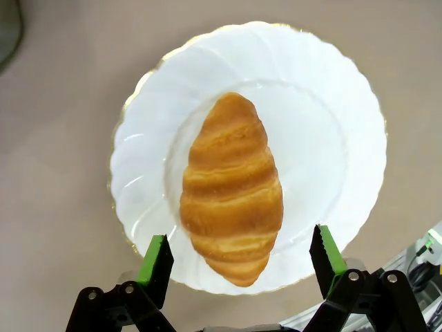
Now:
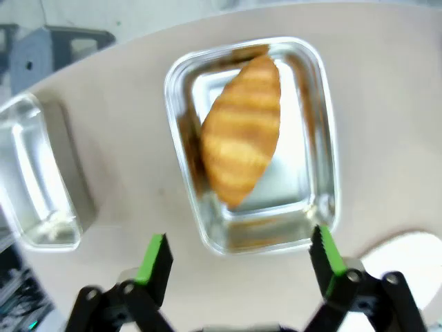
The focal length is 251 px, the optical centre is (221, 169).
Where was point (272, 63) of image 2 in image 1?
moved
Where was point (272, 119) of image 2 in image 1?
moved
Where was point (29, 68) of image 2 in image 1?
out of view
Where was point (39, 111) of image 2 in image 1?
out of view
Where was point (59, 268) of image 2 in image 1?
out of view
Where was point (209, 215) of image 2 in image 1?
out of view
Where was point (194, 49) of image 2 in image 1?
out of view
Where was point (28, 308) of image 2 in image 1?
out of view
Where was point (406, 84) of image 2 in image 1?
out of view
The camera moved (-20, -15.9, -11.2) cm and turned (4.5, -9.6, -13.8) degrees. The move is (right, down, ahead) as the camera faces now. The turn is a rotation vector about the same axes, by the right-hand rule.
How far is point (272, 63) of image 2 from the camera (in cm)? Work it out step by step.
In image 1: it moved, so can't triangulate
Depth ≈ 19.7 cm
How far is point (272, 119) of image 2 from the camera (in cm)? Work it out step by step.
In image 1: it moved, so can't triangulate
Depth ≈ 20.5 cm
